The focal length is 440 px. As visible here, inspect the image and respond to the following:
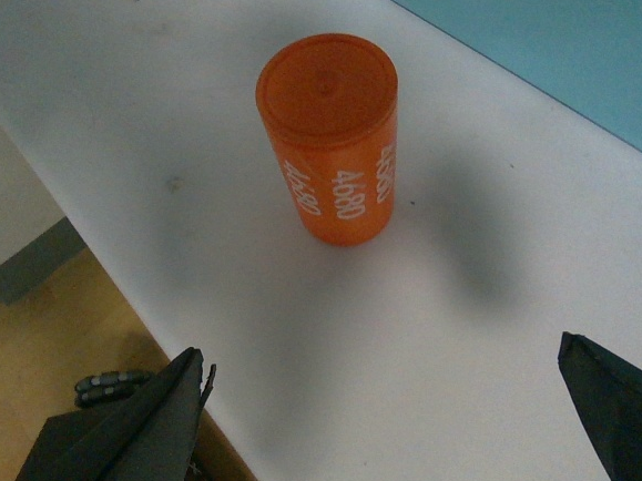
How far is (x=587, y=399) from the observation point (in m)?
0.090

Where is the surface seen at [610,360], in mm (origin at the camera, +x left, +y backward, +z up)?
(-58, -86, -24)

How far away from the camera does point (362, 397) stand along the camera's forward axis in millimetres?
177

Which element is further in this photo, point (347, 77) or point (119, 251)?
point (119, 251)

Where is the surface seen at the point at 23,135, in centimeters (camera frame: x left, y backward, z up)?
(17.2, -25.8, 6.1)

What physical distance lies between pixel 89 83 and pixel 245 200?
0.440ft

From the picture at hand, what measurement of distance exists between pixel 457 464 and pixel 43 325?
116.2 cm

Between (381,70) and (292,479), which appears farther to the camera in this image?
(292,479)

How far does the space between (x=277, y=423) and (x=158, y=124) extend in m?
0.172

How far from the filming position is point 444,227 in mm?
204

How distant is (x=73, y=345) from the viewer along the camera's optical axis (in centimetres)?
103.4

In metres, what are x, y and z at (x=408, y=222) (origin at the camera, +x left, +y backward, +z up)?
(-0.041, -0.207, 0.008)

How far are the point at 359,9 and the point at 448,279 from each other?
177 millimetres

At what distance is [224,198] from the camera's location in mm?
223

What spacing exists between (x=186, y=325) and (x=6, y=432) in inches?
41.95

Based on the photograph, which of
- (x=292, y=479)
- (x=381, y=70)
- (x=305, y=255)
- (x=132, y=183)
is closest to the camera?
(x=381, y=70)

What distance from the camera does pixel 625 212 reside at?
19.8 cm

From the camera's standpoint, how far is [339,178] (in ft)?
0.491

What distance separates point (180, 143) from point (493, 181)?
16.3cm

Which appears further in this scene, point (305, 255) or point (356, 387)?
point (305, 255)

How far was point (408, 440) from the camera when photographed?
6.63 inches

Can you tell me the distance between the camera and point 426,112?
233mm

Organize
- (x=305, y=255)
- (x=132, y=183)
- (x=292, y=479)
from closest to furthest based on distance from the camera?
(x=292, y=479)
(x=305, y=255)
(x=132, y=183)
